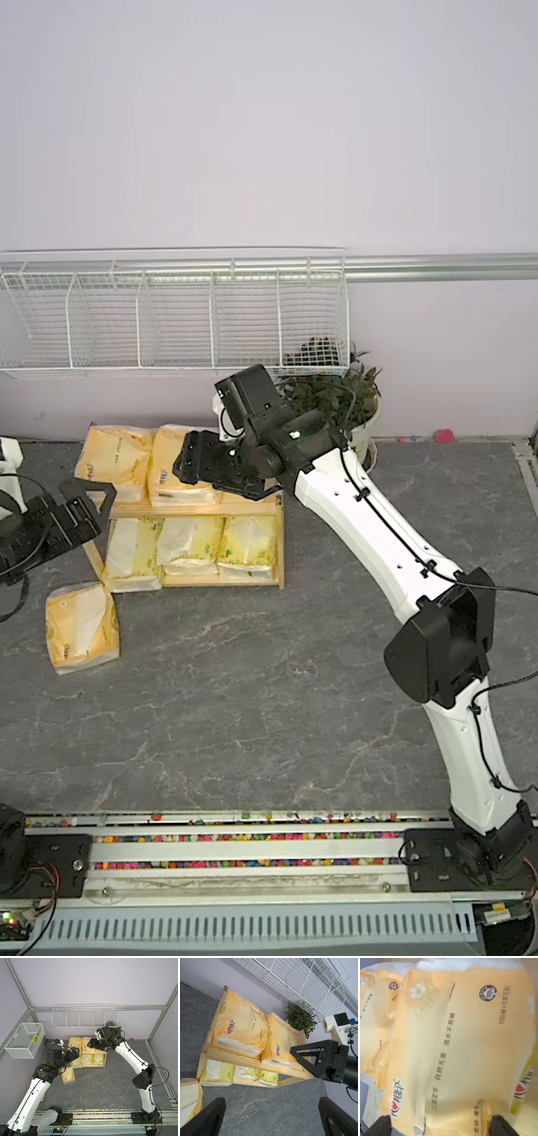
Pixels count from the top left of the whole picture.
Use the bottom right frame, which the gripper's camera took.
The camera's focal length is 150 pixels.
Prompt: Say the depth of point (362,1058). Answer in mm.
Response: Estimated at 155 mm.

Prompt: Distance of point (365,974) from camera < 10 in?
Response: Yep

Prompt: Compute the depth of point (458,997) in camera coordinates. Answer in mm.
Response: The camera is 99 mm from point (458,997).

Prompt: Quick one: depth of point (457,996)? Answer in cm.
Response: That's 10.0 cm.

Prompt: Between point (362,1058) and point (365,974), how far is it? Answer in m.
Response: Close to 0.103 m.

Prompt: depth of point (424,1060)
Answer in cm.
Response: About 10.3 cm.

